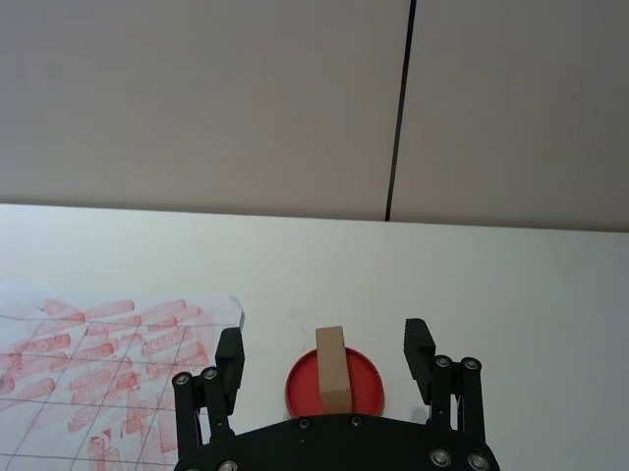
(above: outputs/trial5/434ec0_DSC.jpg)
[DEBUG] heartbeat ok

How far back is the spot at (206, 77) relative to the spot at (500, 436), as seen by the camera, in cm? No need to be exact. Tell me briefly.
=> Around 10cm deeper.
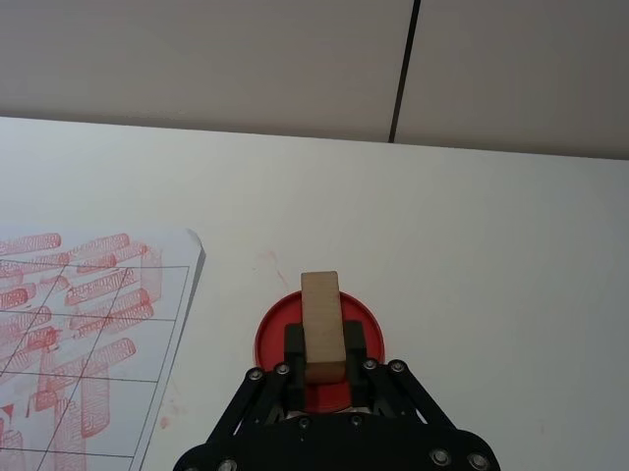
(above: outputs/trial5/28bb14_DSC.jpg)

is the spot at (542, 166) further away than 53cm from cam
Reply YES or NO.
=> NO
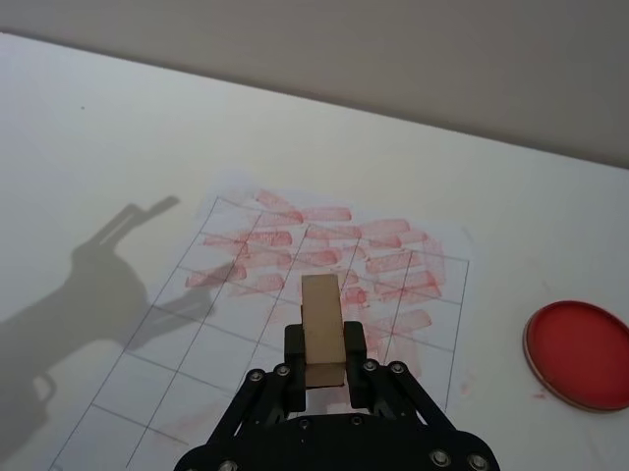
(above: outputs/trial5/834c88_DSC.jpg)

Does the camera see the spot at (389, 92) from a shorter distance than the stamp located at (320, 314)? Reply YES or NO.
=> NO
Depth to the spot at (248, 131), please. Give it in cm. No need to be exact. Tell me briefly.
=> Approximately 35cm.
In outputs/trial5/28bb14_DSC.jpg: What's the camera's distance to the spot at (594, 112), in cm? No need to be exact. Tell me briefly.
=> Estimated at 30cm.
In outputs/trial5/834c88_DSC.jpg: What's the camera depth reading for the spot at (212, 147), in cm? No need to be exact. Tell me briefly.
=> Somewhere near 34cm.
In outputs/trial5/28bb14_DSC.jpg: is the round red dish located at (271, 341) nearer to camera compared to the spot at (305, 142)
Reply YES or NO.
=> YES
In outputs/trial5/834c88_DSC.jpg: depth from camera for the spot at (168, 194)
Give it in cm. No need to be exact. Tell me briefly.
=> Close to 31cm.
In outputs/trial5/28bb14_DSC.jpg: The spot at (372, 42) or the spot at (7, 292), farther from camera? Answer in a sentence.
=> The spot at (372, 42) is farther.
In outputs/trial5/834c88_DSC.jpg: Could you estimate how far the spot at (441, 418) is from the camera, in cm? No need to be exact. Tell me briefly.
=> 12cm or so.
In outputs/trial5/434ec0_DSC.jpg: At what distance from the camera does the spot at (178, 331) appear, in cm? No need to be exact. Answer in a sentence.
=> I'd estimate 30cm.
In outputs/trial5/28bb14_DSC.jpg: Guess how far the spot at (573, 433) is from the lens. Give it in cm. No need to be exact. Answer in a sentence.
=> It's roughly 19cm from the lens.
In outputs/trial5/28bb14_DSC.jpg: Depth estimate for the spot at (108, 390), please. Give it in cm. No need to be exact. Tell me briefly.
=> 19cm or so.
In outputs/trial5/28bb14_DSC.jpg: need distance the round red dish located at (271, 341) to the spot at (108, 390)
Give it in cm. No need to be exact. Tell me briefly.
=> ~8cm
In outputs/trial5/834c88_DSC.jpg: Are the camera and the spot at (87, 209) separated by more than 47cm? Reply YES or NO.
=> NO
